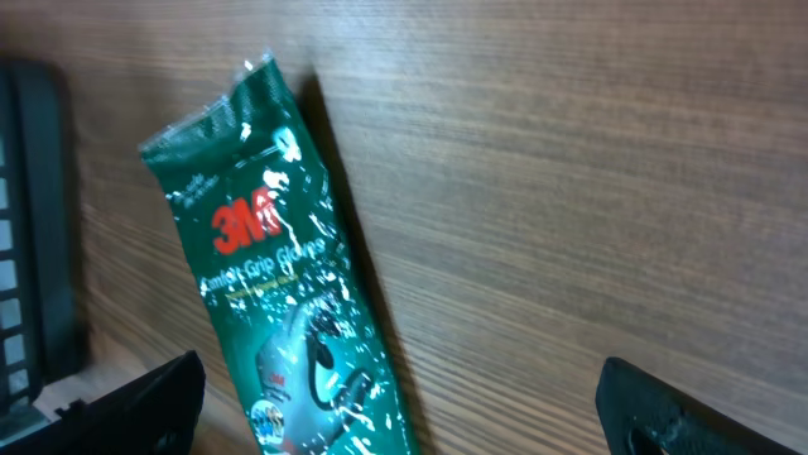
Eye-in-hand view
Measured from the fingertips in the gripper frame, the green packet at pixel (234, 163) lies 0.104m to the left, 0.001m up and 0.175m forward.
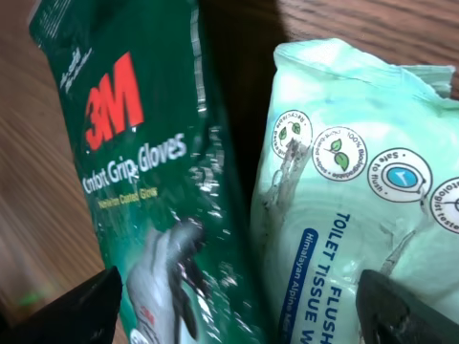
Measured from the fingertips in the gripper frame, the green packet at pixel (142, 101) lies 0.037m to the left, 0.047m up and 0.043m forward.
